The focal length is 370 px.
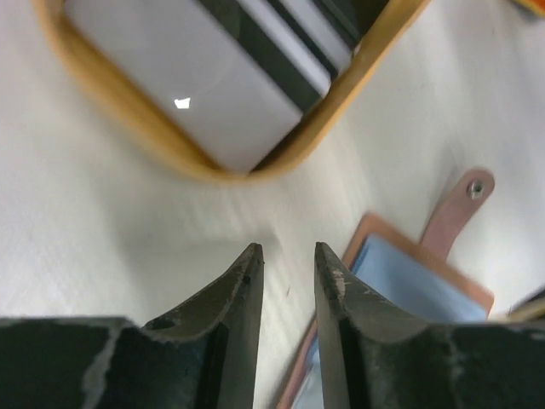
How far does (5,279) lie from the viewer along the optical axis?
5.32 inches

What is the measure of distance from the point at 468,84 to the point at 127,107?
0.648 feet

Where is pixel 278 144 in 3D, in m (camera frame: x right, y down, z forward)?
(0.003, -0.025, 0.156)

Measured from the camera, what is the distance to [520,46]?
9.40 inches

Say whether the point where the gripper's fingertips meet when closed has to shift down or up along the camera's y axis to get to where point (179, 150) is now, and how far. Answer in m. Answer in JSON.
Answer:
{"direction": "up", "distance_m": 0.039}

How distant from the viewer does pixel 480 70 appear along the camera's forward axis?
224 millimetres

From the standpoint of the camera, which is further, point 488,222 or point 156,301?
point 488,222

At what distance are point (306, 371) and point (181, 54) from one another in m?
0.149

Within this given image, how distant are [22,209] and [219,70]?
87mm

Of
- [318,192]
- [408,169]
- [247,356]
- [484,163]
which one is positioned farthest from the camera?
[484,163]

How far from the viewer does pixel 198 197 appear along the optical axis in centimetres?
16.0

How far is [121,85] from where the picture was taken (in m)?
0.134

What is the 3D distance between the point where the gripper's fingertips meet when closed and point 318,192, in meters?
0.044

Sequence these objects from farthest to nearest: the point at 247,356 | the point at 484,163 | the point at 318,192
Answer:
the point at 484,163
the point at 318,192
the point at 247,356

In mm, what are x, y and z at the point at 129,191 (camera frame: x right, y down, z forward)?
(-57, -5, 151)

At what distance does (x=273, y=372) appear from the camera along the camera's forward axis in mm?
171

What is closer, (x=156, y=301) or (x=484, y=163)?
(x=156, y=301)

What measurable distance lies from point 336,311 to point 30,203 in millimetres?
120

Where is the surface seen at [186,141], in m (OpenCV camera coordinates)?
(-0.033, -0.024, 0.144)

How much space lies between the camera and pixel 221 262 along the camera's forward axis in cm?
16.3

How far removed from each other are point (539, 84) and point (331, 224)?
193 mm

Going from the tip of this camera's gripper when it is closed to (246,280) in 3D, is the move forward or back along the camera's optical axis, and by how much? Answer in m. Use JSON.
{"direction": "back", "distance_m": 0.047}

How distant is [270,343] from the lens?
6.73 inches

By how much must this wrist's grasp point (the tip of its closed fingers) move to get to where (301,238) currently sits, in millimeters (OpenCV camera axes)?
(8, -3, 28)

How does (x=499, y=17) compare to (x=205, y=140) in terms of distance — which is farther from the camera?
(x=499, y=17)

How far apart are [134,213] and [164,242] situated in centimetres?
1.7

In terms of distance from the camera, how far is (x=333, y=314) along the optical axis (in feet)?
0.279
